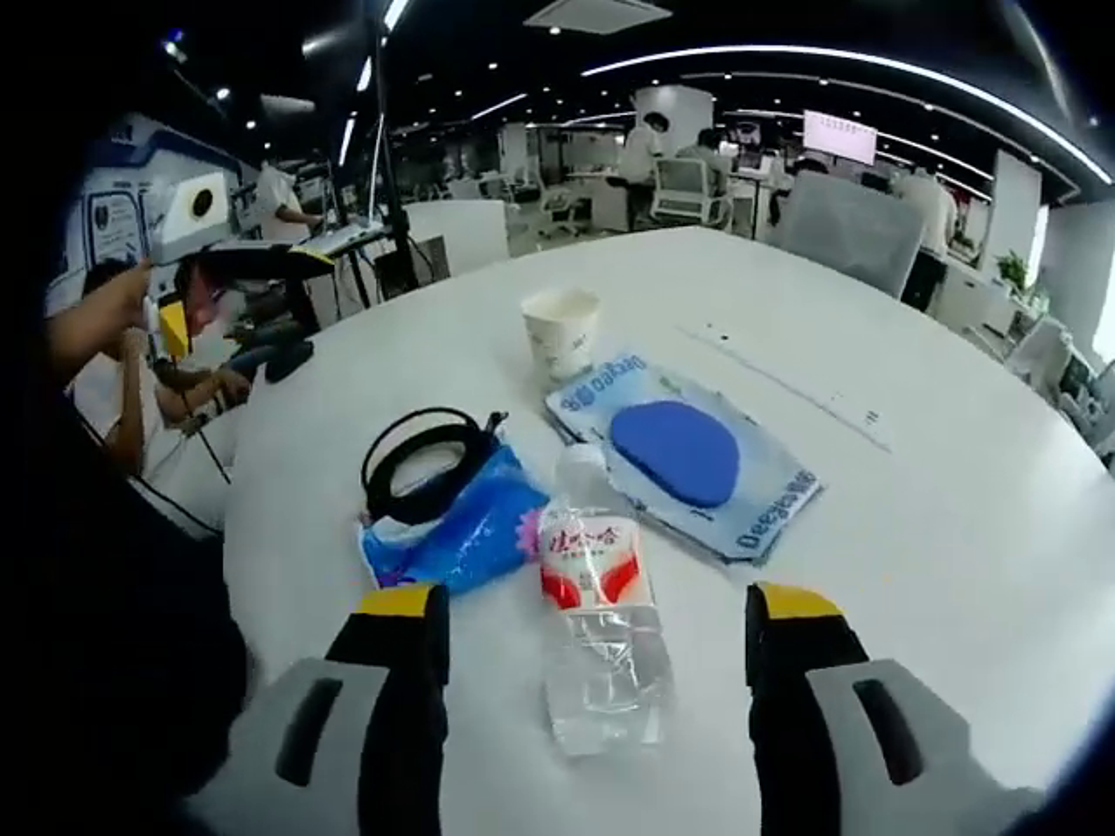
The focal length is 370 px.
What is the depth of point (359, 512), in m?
0.250
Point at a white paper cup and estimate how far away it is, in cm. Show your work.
Pixel: (551, 347)
Opposite edges: (529, 343), (597, 326)
Span in pixels = √((597 − 529)² + (343 − 326)²) = 70 px
Physical span ≈ 6.2 cm
Distance from the camera = focal length × physical span / span in pixels = 370 × 6.2 / 70 = 32.8 cm
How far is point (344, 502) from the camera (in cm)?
25.7
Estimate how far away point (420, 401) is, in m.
0.358
